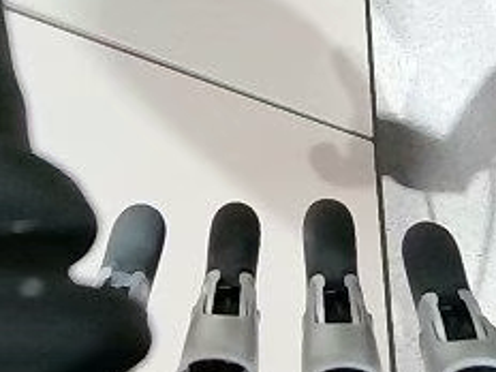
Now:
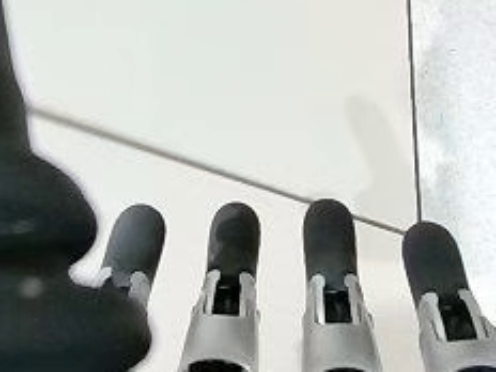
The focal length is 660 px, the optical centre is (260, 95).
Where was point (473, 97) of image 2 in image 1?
[425, 8]
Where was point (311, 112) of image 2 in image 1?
[268, 20]
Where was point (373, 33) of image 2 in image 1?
out of view
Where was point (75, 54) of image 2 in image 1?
out of view
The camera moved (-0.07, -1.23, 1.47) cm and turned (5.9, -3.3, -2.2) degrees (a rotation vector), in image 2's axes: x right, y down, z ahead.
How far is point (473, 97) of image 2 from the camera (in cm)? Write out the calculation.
Same point in image 1: (425, 8)
Lens distortion: small
Corrected for the turn = (425, 8) rotated by (-5.9, 3.3, 2.2) degrees = (467, 83)
Parallax in y = 83 − 97 = -14 px
Pixels from centre = 83 − 95 = -12 px
Depth = (focal length × move down − pixels from centre × move ahead) ÷ parallax = (660 × (-1.23) − (-12) × 1.47) ÷ (-14) = (-811.8 − (-17.64)) ÷ (-14) = -794.16 ÷ (-14) = 56.7 cm
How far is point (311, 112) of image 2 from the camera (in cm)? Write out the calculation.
Same point in image 1: (268, 20)
Lens distortion: small
Corrected for the turn = (268, 20) rotated by (-5.9, 3.3, 2.2) degrees = (308, 89)
Parallax in y = 89 − 112 = -23 px
Pixels from centre = 89 − 95 = -6 px
Depth = (focal length × move down − pixels from centre × move ahead) ÷ parallax = (660 × (-1.23) − (-6) × 1.47) ÷ (-23) = (-811.8 − (-8.82)) ÷ (-23) = -802.98 ÷ (-23) = 34.9 cm
